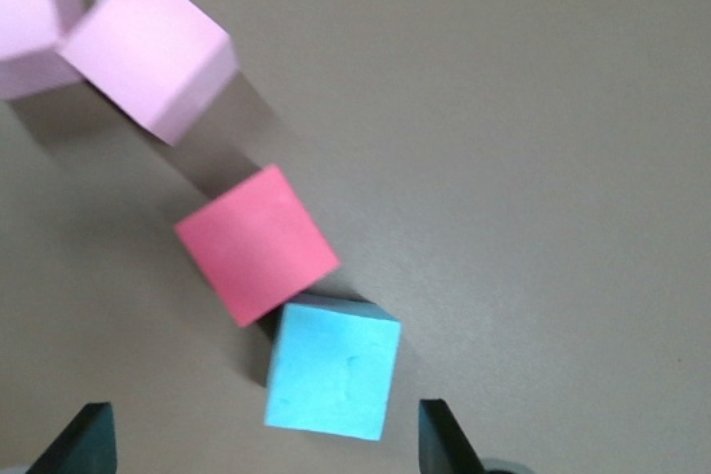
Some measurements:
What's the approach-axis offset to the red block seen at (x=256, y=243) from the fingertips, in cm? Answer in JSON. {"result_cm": 9.6}
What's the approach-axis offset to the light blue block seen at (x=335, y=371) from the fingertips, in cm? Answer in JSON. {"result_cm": 9.1}
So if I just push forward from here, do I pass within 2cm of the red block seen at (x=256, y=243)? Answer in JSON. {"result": false}
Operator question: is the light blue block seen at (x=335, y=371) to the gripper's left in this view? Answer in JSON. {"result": false}
